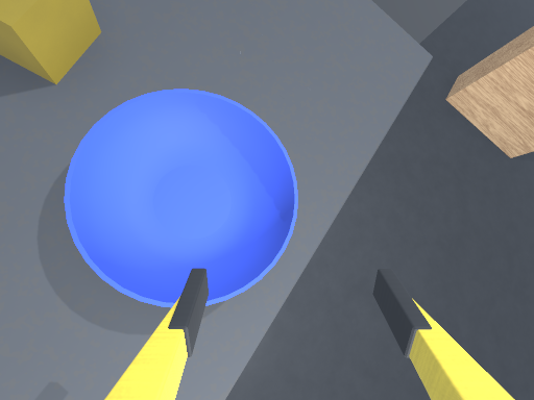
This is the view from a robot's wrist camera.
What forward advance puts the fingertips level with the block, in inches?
~5.6 in

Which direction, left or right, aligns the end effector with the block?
left

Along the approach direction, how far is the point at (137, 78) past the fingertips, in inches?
~7.3 in

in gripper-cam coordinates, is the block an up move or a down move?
up

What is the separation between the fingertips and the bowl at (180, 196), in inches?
~6.1 in

